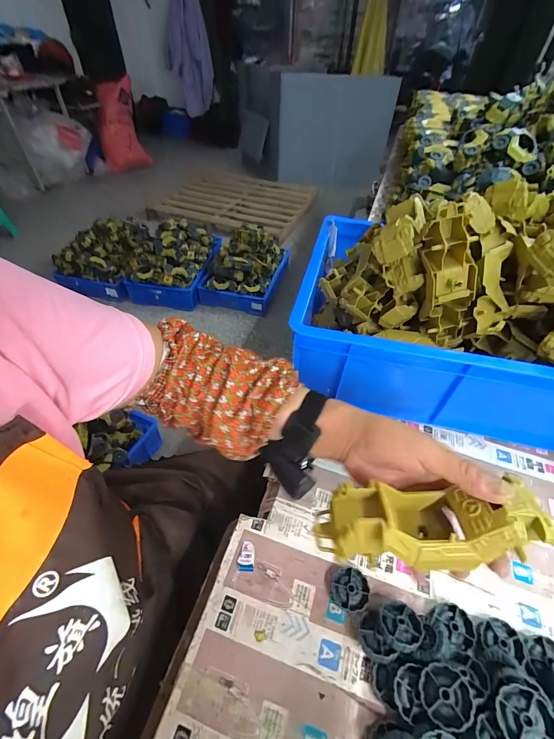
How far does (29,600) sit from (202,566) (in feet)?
0.918

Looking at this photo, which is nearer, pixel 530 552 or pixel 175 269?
pixel 530 552

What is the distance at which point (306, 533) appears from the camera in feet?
1.229

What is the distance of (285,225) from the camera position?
8.582 feet

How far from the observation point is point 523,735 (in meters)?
0.239

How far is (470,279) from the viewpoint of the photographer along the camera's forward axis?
419 mm

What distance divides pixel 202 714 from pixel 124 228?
2412 mm

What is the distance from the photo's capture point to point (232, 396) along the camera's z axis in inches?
12.61

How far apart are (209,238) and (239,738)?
7.272ft

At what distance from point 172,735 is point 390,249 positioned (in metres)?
0.546

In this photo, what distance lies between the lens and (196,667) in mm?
295

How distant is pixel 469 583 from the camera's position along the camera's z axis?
347 mm

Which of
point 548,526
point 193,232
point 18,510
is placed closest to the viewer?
point 18,510

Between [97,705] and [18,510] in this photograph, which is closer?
[18,510]

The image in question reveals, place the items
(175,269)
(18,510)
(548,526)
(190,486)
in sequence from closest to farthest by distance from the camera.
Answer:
(18,510) → (548,526) → (190,486) → (175,269)

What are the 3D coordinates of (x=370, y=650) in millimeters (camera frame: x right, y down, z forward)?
(85, 257, 292)

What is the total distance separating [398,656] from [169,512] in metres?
0.318

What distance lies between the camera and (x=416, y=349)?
38.9 cm

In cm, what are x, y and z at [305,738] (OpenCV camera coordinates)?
(2.4, 31.1, 27.0)

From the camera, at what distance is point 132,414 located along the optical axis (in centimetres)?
116.1

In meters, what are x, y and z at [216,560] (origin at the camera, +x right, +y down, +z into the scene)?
(-0.069, 0.216, 0.364)

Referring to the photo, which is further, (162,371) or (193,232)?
(193,232)

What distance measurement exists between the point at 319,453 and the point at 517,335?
0.337 m
